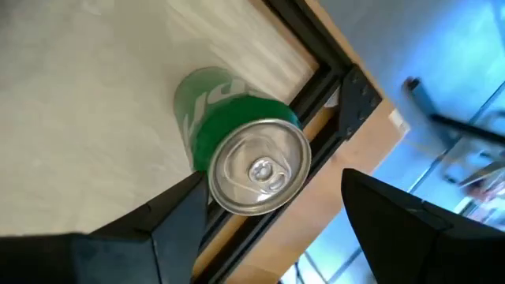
> How should I move, left or right, to get my gripper in line with the green can at (236, 150)?
Hmm, left.
> Along the line the hand is pointing, how far ahead of the fingertips does the green can at (236, 150) lie? No need to be exact.
Around 18 mm to go.
